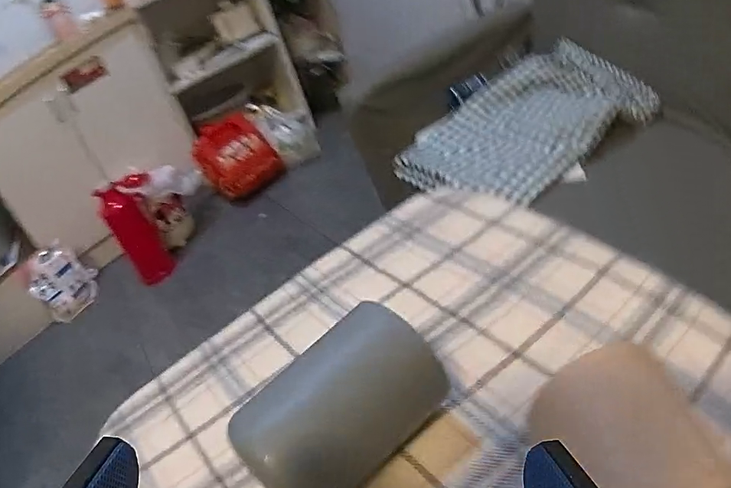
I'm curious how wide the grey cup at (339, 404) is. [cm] 7.2 centimetres
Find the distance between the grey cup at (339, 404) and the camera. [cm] 21.5 centimetres
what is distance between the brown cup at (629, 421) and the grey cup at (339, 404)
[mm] 128 millimetres
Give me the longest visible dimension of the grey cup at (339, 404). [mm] 104 millimetres
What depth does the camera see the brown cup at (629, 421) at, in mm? 146 millimetres
